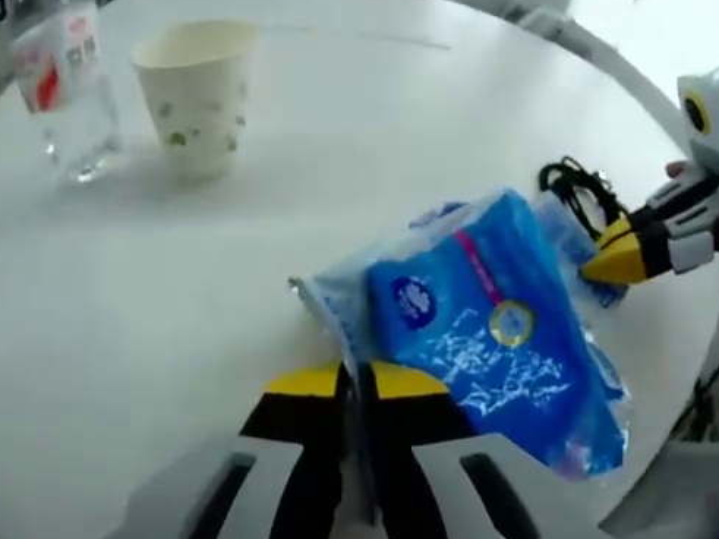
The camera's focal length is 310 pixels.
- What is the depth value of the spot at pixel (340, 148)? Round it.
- 8 inches
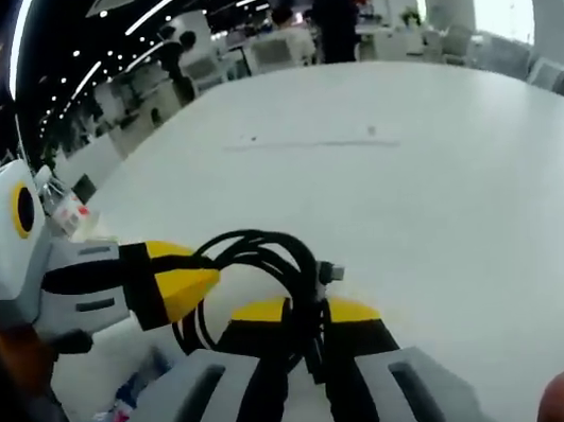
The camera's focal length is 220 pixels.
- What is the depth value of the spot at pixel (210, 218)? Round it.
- 11 inches
